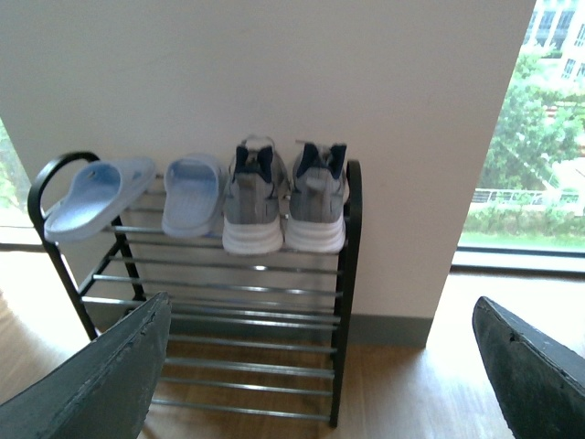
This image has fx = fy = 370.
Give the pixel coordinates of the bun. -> This image doesn't seem to have a bun in it.
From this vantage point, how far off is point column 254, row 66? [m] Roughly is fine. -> 0.54 meters
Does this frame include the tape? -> no
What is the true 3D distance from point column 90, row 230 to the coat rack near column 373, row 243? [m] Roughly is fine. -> The camera can't see the coat rack from here.
